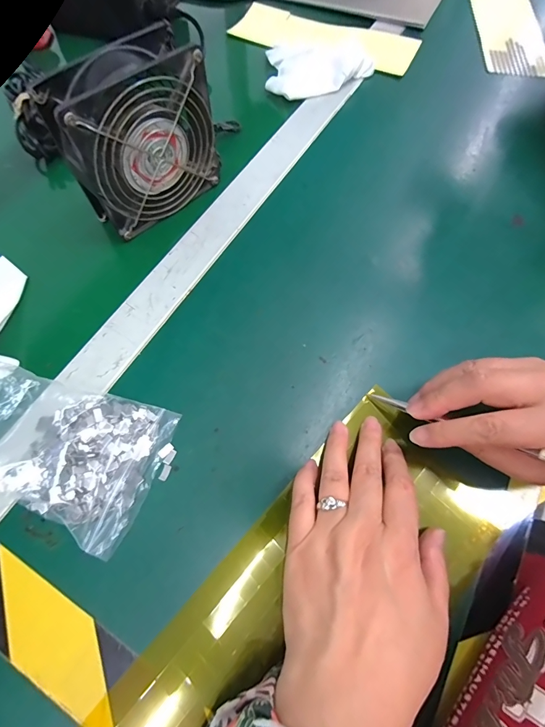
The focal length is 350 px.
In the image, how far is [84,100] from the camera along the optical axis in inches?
9.19

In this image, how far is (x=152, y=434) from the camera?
25.1 cm

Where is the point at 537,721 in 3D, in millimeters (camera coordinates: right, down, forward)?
(109, 148, 145)

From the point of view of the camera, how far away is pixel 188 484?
9.47 inches

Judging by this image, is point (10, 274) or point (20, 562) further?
point (10, 274)

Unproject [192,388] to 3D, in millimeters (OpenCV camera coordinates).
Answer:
(-62, 19, 270)

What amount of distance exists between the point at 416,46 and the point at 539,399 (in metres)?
0.503

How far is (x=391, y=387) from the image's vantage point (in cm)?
27.5

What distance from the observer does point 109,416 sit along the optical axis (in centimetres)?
25.2

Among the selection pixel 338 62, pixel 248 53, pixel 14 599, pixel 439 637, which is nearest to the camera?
pixel 439 637

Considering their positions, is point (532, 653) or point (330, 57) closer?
point (532, 653)

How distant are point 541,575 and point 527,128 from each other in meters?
0.463

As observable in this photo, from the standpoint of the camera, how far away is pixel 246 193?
34.7 cm

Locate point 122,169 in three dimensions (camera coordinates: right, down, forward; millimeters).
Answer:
(-121, -156, 281)

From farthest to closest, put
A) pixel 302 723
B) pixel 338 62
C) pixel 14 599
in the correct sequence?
1. pixel 338 62
2. pixel 14 599
3. pixel 302 723

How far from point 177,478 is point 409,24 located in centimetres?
63.2

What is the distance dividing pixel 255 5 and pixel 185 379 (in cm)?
57.7

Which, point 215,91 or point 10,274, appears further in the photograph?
point 215,91

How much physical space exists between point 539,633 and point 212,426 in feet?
0.702

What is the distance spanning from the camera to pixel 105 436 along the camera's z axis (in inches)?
9.68

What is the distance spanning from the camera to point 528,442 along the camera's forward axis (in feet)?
0.634

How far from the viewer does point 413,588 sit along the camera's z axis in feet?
0.593

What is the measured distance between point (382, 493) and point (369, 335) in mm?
130
